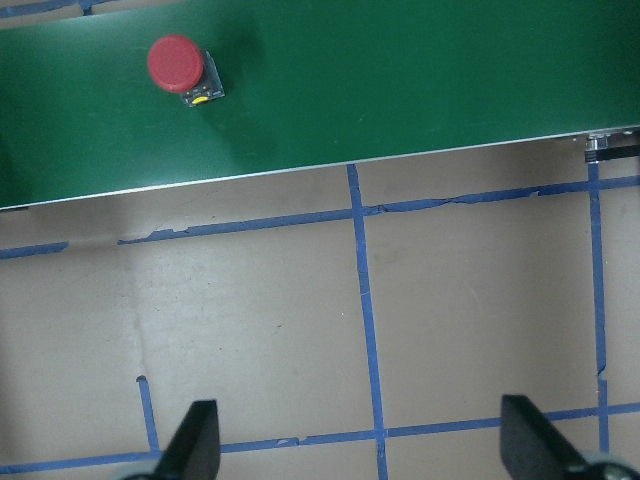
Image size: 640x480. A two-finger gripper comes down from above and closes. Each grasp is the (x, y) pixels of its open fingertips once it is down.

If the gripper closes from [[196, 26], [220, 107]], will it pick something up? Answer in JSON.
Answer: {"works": true}

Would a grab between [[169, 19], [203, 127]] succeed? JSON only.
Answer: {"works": true}

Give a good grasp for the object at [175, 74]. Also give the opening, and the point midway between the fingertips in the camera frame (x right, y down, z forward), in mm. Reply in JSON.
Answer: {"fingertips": [[162, 105], [214, 39]], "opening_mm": 64, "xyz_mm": [-103, -130, 359]}

